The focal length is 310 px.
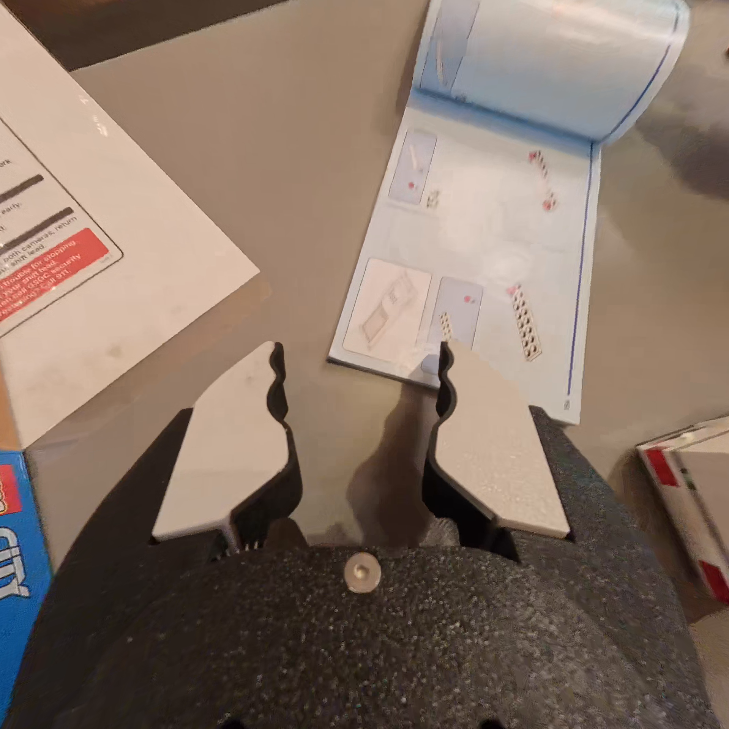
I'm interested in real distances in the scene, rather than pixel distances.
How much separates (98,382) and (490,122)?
0.874 feet

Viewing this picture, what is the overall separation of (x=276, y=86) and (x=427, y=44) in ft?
0.31

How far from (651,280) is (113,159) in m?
0.32

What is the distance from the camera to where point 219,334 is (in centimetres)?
15.3

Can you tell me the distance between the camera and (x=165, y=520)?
2.40 inches

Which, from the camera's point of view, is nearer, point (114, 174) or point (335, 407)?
point (335, 407)

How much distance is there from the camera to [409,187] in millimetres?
179

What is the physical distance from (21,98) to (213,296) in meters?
0.17

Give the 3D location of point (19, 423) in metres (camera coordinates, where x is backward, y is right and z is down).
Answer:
(-0.136, -0.153, 0.026)

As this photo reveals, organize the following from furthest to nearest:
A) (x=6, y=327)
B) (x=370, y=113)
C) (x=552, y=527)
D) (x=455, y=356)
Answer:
1. (x=370, y=113)
2. (x=6, y=327)
3. (x=455, y=356)
4. (x=552, y=527)

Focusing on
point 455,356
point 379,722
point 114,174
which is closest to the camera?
point 379,722

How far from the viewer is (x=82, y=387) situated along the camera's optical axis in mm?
142

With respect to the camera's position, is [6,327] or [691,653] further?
[6,327]

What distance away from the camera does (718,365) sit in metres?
0.17

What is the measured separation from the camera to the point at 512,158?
189 mm

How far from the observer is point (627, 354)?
0.548 feet

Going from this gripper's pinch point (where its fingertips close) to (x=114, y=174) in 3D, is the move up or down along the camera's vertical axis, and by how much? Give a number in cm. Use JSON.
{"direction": "up", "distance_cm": 9.6}

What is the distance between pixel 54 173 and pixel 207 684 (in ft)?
0.80

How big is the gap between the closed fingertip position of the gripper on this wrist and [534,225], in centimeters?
12.7

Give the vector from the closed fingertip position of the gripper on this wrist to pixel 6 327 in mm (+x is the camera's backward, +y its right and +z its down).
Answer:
(-1, -170, -8)

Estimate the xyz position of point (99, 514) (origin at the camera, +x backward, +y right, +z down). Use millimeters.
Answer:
(-62, -53, 30)

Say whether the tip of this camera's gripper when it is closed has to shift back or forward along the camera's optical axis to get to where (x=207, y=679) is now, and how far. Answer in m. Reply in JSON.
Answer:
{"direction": "back", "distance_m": 0.105}

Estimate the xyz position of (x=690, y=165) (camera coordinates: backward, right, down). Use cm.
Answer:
(-20.4, 21.8, -13.3)

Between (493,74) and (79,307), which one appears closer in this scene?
(79,307)

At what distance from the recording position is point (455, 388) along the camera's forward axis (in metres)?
0.10

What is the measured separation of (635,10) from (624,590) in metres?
0.26

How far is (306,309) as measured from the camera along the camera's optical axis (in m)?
0.16
